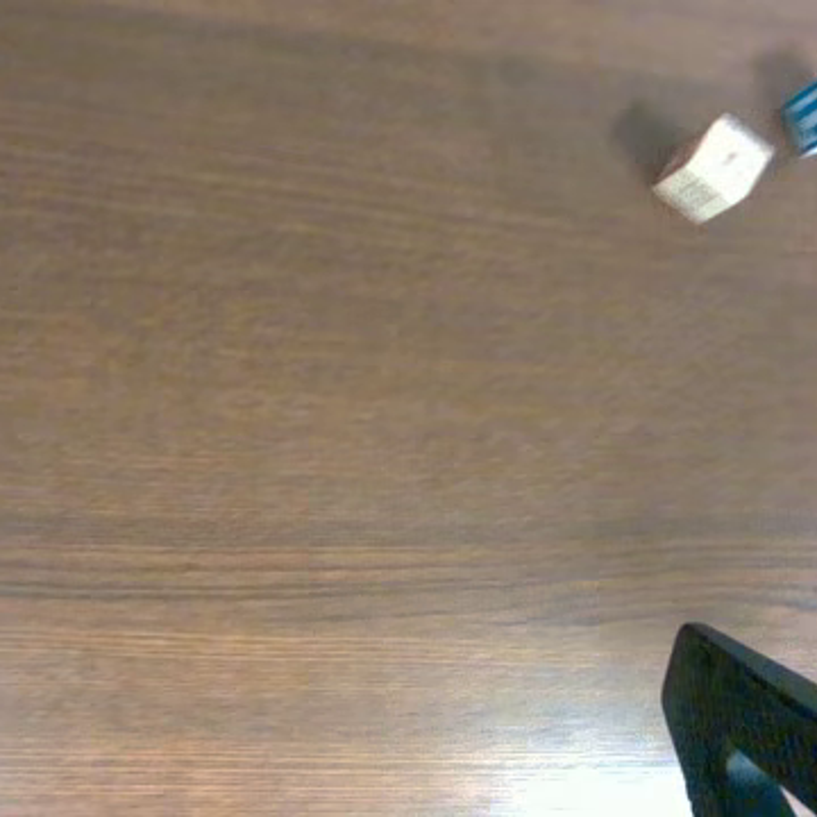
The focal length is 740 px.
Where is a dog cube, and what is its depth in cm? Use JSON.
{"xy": [709, 178], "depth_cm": 33.8}
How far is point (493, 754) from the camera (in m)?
0.322
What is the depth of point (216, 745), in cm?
30.5
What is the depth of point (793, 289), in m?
0.372
